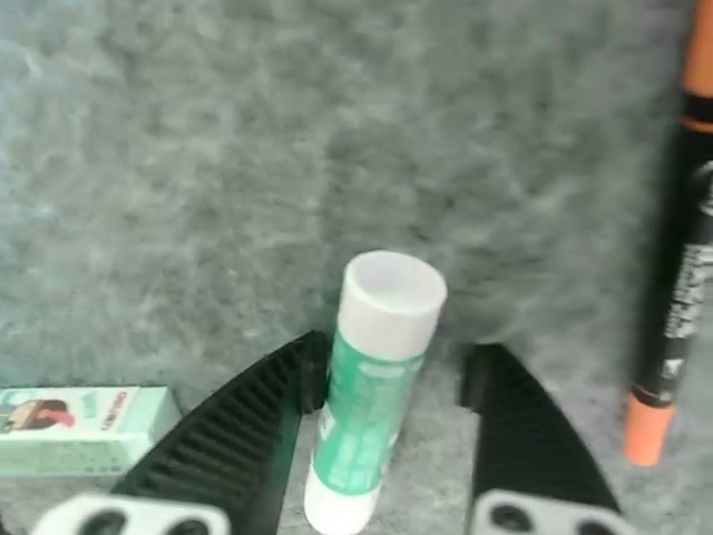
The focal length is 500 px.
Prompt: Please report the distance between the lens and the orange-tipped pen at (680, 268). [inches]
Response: about 3.8 inches

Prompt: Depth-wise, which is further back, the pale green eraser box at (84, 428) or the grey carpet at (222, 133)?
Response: the pale green eraser box

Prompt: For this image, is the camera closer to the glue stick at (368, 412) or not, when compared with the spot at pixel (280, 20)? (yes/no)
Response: no

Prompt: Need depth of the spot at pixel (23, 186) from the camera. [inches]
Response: about 3.8 inches

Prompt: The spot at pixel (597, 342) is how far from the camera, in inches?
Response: about 4.7 inches

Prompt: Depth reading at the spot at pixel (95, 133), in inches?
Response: about 3.6 inches

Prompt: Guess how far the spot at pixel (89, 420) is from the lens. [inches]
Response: about 4.6 inches

